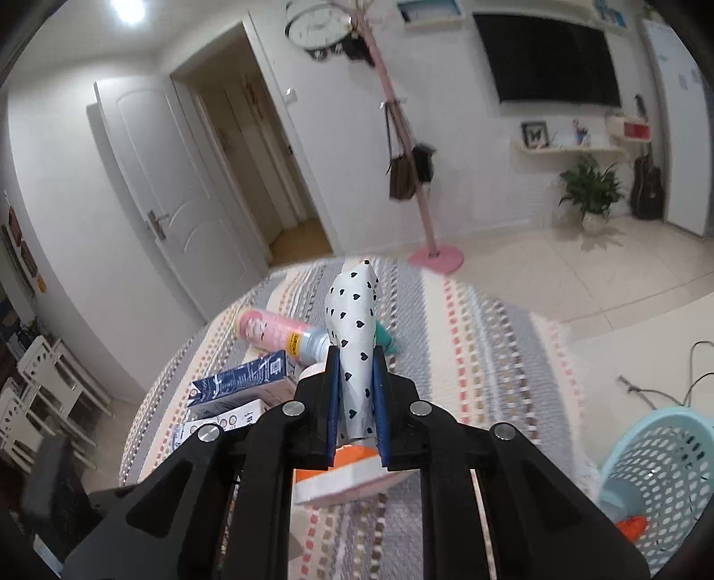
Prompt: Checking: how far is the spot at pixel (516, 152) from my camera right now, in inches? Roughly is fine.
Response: 53 inches

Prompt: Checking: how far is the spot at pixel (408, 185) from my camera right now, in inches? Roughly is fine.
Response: 52 inches

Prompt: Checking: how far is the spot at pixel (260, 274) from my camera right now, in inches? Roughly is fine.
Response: 94 inches

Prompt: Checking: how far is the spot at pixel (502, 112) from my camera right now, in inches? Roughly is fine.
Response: 48 inches

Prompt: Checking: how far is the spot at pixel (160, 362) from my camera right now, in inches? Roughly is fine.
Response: 50 inches

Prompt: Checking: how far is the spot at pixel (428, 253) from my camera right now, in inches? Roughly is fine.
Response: 68 inches

